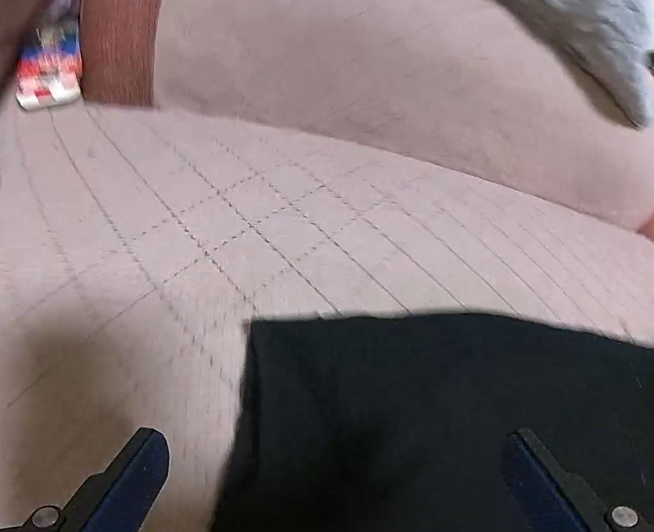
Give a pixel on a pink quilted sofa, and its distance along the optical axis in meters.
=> <223, 219>, 0.228 m
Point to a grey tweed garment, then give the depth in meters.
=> No grey tweed garment in this image
